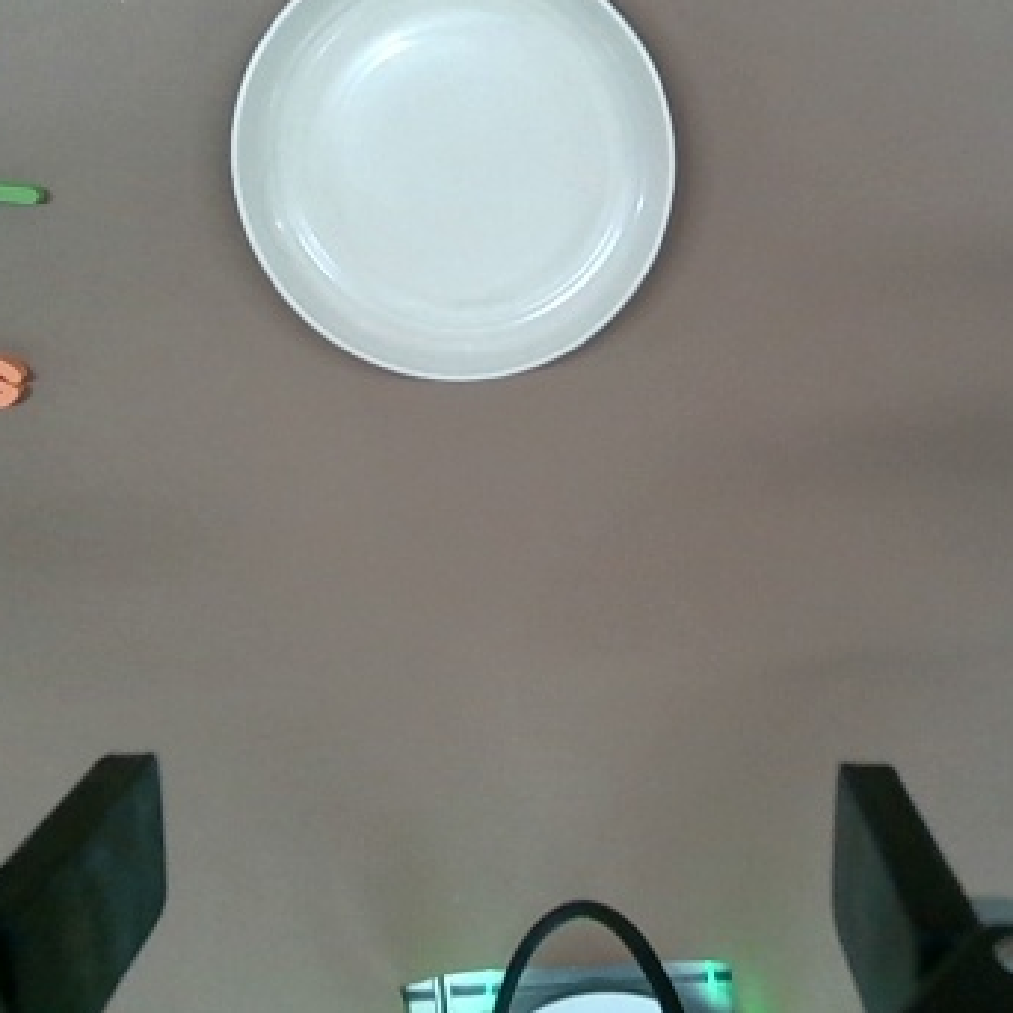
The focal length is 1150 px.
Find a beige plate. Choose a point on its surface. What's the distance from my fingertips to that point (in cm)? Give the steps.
Where the fingertips would meet: at (509, 789), depth ≈ 16.4 cm
Beige plate: at (454, 155), depth ≈ 53.3 cm
Ahead = object depth - fingertip depth = 53.3 - 16.4 = 36.9 cm
Right of the fingertips ≈ -5.0 cm
Down from the fingertips ≈ -16.0 cm
Total distance = sqrt(ahead^2 + right^2 + down^2) = sqrt(36.9^2 + (-5.0)^2 + (-16.0)^2) = 40.5 cm
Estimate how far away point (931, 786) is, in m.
0.64
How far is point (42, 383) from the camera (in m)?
0.57
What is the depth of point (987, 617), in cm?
61.1
